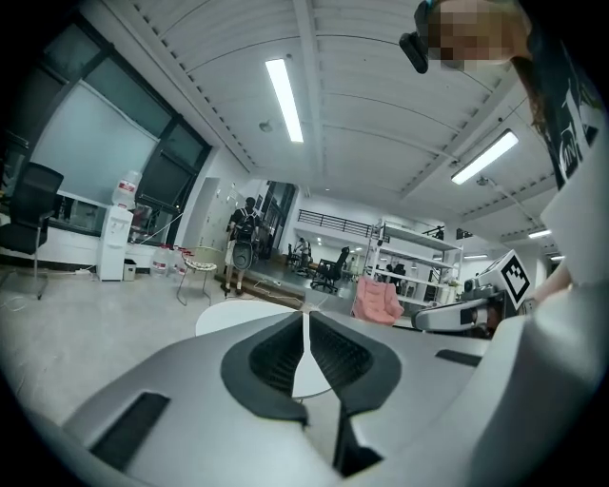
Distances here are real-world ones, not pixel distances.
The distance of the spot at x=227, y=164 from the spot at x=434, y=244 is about 15.8 ft.
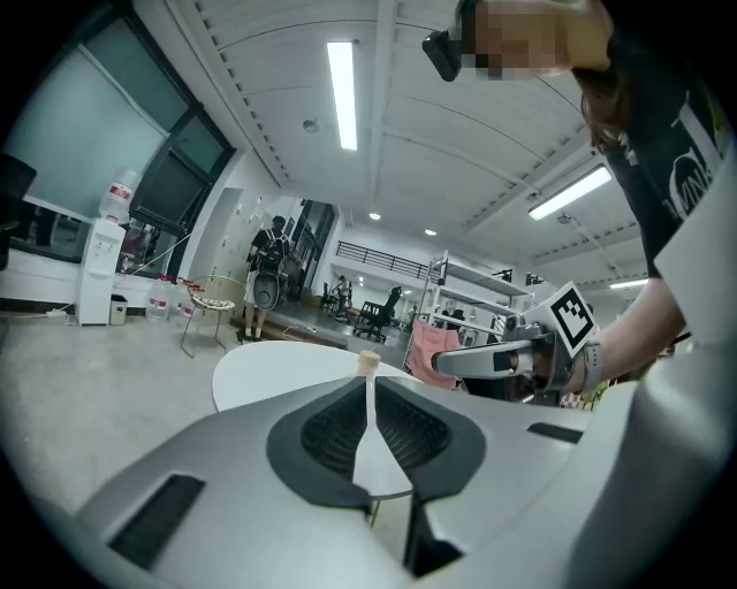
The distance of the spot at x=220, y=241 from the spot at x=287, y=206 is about 7.6 ft.
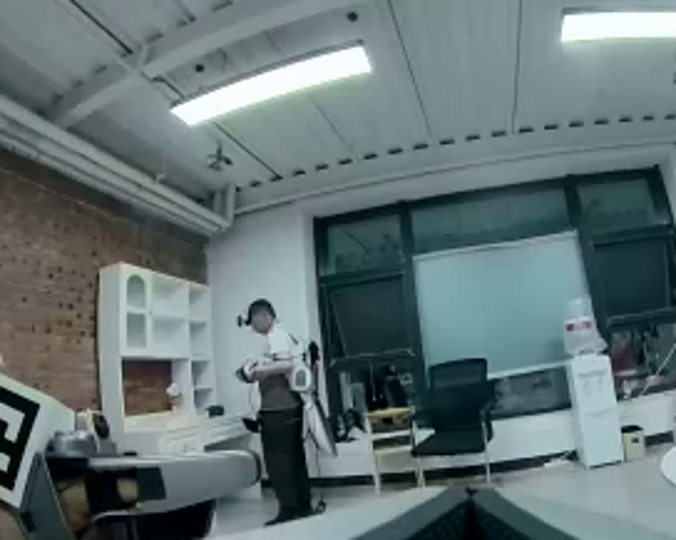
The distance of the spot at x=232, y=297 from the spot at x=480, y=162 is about 8.9 ft.
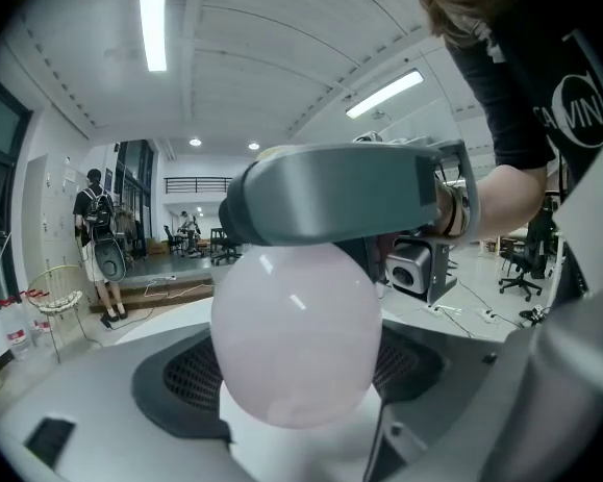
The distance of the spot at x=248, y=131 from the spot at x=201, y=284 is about 9.7 ft.
